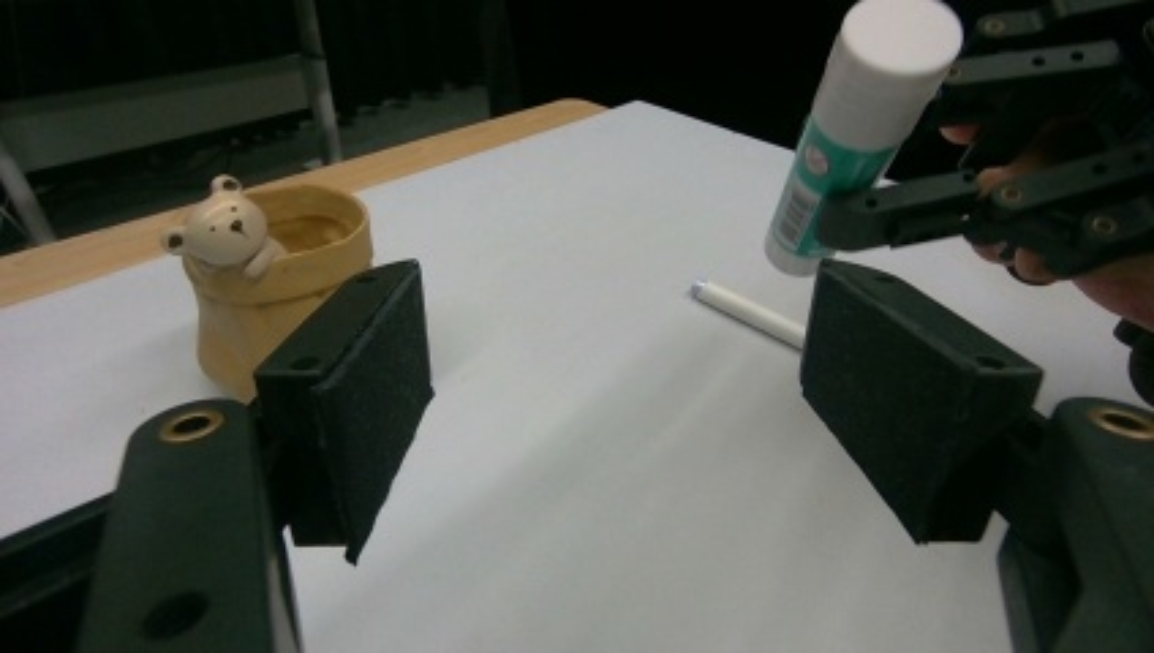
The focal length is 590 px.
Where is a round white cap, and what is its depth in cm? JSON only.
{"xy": [896, 50], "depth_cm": 13.0}
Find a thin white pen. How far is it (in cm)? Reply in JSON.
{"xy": [714, 295], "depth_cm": 36.1}
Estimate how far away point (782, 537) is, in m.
0.236
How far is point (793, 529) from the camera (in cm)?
24.0
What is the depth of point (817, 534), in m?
0.239
